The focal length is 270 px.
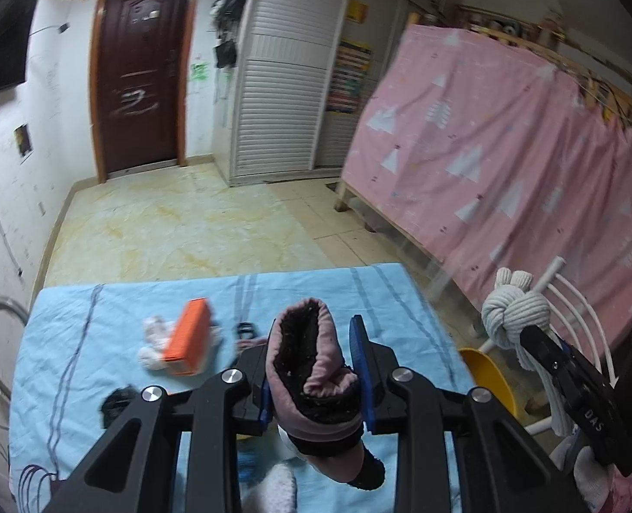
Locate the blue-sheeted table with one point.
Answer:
[98,334]

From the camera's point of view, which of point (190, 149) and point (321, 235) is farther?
point (190, 149)

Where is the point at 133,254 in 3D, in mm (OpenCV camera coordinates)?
(-1075, -13, 1302)

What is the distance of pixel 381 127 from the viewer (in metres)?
1.522

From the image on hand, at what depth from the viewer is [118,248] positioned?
1.306m

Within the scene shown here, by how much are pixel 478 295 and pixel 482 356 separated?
2.864 ft

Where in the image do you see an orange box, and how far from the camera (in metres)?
(187, 337), 0.217 metres

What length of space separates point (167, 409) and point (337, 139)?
2.554 m

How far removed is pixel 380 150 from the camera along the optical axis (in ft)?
5.120

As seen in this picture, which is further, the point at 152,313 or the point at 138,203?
the point at 138,203

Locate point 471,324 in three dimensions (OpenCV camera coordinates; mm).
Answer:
(877, 383, 1280)

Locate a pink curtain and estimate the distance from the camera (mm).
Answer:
(488, 148), 1073 mm

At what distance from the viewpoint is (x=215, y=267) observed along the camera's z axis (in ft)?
4.494

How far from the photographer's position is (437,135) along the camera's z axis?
127.8cm

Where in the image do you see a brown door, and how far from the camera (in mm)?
(138, 74), 1490 mm

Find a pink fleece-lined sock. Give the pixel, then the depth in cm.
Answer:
[310, 368], 8.5 cm

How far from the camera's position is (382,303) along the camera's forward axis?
1.177ft

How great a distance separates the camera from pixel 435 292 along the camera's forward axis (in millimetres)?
1388

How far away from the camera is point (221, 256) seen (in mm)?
1445

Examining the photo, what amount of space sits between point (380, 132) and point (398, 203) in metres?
0.479

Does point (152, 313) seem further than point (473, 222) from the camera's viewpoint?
No

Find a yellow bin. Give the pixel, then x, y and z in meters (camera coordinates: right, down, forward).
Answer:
[490,381], at (0.369, 0.261, 0.425)

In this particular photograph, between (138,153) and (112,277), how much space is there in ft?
4.753
